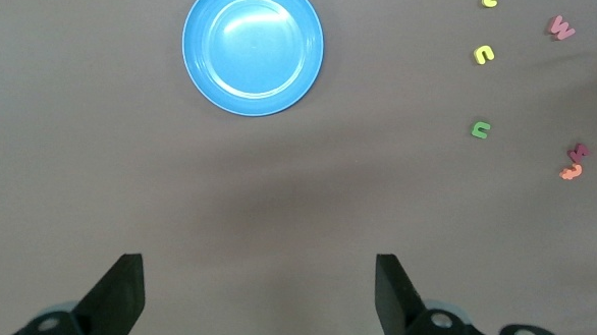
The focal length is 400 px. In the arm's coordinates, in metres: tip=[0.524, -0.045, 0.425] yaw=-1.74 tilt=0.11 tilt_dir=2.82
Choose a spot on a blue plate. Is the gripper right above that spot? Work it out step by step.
Blue plate: at (252, 33)
Going straight down, the gripper lands at: (282, 101)
Offset right in the picture ≈ -0.041 m
Offset up in the picture ≈ 0.097 m
Picture right, in the arm's axes = (cos(yaw), sin(yaw)) = (cos(-1.74), sin(-1.74)) = (-0.168, -0.986)
Picture up, in the arm's axes = (-sin(yaw), cos(yaw)) = (0.986, -0.168)
Move = offset right × picture right + offset up × picture up = -0.041 × (-0.168, -0.986) + 0.097 × (0.986, -0.168) = (0.103, 0.024) m
Target = tip + move = (0.524, -0.045) + (0.103, 0.024) = (0.627, -0.021) m
Distance to move = √(0.103² + 0.024²) = 0.106 m
Lined up (within 0.02 m)? 0.106 ≥ 0.02, so no
